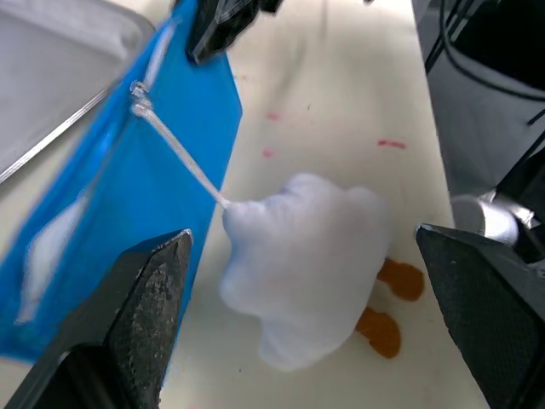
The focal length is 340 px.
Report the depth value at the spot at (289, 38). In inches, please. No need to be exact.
~12 in
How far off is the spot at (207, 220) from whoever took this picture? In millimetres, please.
~181 mm
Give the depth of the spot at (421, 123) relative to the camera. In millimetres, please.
~256 mm
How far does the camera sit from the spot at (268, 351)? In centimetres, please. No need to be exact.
~14 cm
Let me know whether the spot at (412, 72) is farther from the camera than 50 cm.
No
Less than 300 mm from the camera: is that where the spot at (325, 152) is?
Yes
